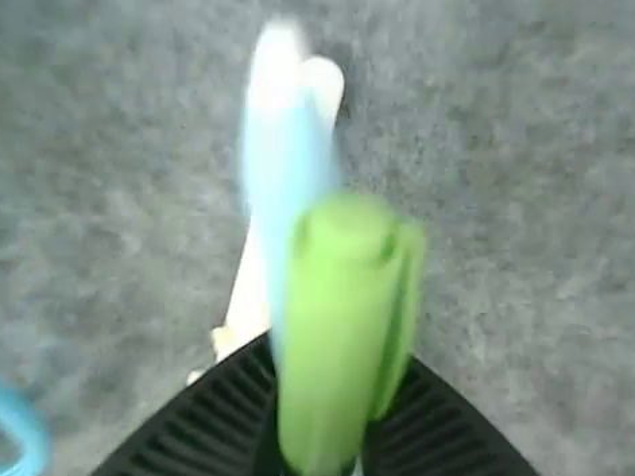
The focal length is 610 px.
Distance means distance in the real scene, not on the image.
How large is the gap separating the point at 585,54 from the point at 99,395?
144mm

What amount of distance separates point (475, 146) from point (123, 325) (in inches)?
3.80

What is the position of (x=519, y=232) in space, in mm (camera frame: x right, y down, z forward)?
(49, -1, 144)

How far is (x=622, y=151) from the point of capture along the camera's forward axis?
13.7 centimetres

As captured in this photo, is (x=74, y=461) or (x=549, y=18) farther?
(x=74, y=461)

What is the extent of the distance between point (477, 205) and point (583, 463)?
7.5 cm

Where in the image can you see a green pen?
(339, 305)

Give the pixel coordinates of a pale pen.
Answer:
(281, 143)

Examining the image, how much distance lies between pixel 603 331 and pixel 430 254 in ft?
0.158

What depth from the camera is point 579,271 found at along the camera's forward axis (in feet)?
0.475

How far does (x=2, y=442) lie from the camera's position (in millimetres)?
165

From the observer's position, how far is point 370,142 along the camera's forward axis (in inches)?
5.55

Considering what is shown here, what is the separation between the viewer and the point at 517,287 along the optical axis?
0.482 ft

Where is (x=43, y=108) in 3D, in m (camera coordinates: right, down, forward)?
(-0.062, -0.030, 0.146)

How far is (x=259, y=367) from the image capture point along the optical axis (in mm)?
113

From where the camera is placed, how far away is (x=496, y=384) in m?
0.153

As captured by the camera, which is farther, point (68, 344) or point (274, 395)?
point (68, 344)

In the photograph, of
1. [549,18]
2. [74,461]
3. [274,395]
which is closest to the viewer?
[274,395]

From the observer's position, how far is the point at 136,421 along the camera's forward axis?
0.530ft
